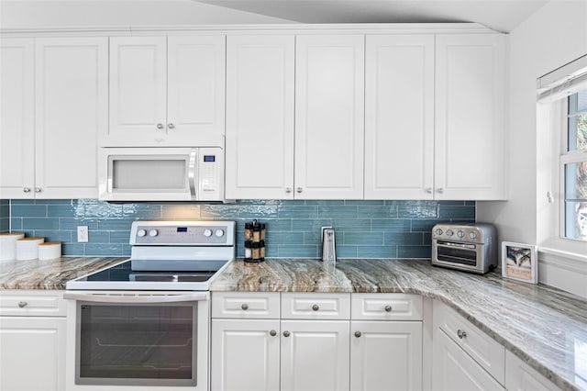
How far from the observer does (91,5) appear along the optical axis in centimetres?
218

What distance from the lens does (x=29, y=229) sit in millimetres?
2391

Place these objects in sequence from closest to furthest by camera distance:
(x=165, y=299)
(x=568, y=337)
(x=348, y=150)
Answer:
(x=568, y=337)
(x=165, y=299)
(x=348, y=150)

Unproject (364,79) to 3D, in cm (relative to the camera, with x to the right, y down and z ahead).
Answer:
(44, -71, 203)

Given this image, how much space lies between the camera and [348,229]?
2.36 m

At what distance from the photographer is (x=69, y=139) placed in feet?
6.83

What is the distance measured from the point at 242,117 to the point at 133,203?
1043mm

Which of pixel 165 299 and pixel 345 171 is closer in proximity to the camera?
pixel 165 299

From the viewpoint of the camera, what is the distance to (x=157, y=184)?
80.5 inches

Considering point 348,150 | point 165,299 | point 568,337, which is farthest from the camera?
point 348,150

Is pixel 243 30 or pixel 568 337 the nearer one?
pixel 568 337

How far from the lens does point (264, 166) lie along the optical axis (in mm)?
2049

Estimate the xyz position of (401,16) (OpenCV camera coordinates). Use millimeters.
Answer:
(683, -1130, 2098)

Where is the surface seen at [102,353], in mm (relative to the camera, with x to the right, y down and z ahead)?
(-984, 814, 1703)

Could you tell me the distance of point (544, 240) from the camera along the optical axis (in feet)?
5.85

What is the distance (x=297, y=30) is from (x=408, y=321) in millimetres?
1787

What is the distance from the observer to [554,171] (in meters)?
1.78

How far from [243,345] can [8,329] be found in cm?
126

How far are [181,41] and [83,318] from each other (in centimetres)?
167

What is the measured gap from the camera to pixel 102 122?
2.07 meters

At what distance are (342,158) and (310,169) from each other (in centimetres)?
21

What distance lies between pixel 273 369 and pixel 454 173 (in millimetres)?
1535

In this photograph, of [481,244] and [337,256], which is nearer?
[481,244]
